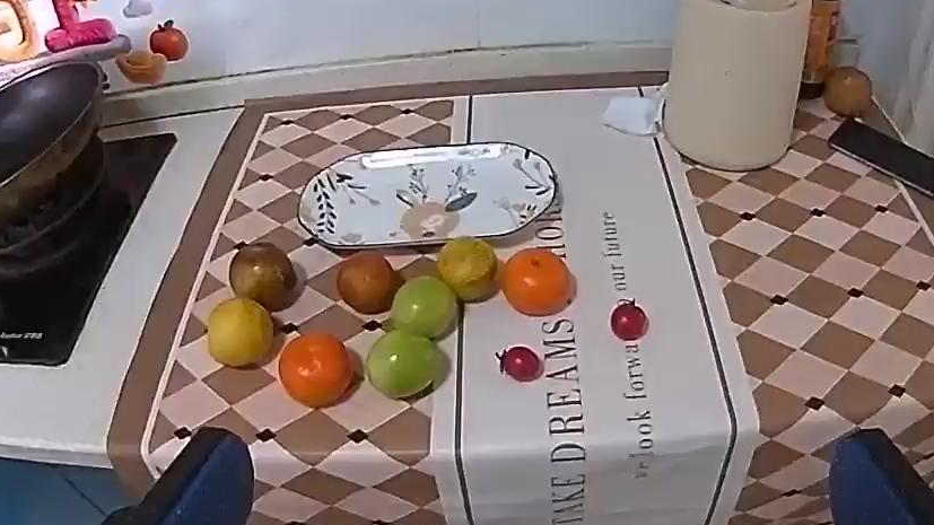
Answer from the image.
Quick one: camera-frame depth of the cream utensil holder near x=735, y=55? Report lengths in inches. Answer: Estimated at 26.9 in.
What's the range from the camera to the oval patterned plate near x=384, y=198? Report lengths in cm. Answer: About 75.5 cm from the camera.
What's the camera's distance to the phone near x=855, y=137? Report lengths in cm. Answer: Close to 81.1 cm.
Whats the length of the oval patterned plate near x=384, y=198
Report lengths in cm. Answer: Somewhere around 27.9 cm.
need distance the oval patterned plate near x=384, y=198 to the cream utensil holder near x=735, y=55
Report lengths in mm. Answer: Approximately 406 mm.
